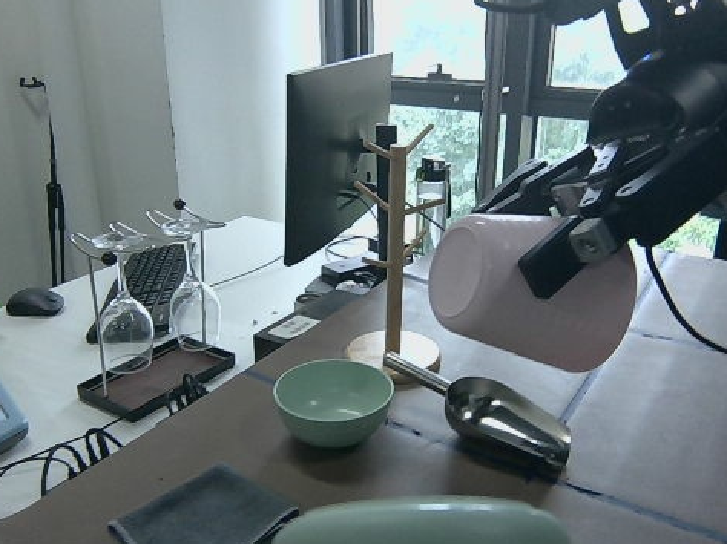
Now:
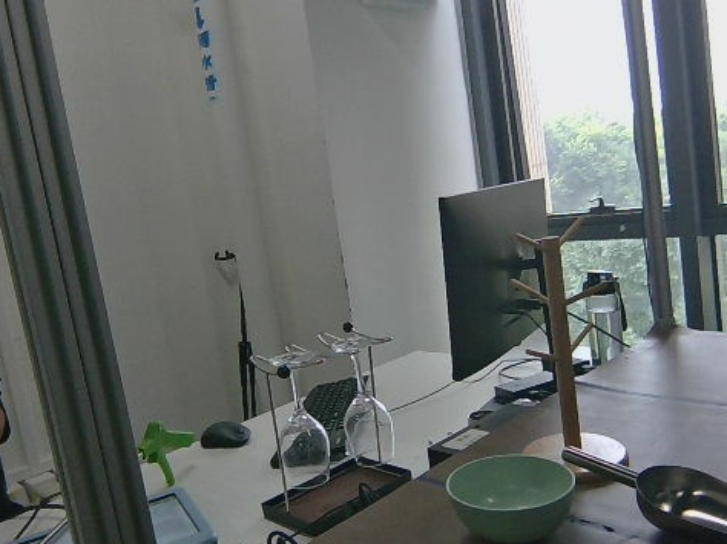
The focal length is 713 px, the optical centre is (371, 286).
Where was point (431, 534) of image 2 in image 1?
[253, 435]
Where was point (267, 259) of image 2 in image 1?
[83, 94]
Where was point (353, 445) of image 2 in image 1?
[177, 324]
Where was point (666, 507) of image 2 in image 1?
[467, 415]
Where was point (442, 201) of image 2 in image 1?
[290, 78]
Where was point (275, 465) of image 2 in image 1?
[92, 339]
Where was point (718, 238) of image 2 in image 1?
[540, 119]
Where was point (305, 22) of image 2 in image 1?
out of view
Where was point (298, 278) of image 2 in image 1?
[118, 119]
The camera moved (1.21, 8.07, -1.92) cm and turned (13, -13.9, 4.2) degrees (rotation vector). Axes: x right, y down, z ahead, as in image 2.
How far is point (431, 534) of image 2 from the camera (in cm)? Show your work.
In image 1: (253, 435)
Lens distortion: small
Without the rotation = (253, 435) rotated by (-13, 13.9, -4.2) degrees = (444, 616)
Disparity in y = 616 - 534 = 82 px
Pixels from centre = 616 - 286 = 330 px
Depth = (focal length * move down - pixels from centre * move ahead) / disparity = (713 * 8.07 - 330 * (-1.92)) / 82 = (5753.91 - (-633.6)) / 82 = 6387.51 / 82 = 77.9 cm
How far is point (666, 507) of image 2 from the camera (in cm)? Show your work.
In image 1: (467, 415)
Lens distortion: small
Without the rotation = (467, 415) rotated by (-13, 13.9, -4.2) degrees = (685, 593)
Disparity in y = 593 - 507 = 86 px
Pixels from centre = 593 - 286 = 307 px
Depth = (focal length * move down - pixels from centre * move ahead) / disparity = (713 * 8.07 - 307 * (-1.92)) / 86 = (5753.91 - (-589.44)) / 86 = 6343.35 / 86 = 73.8 cm
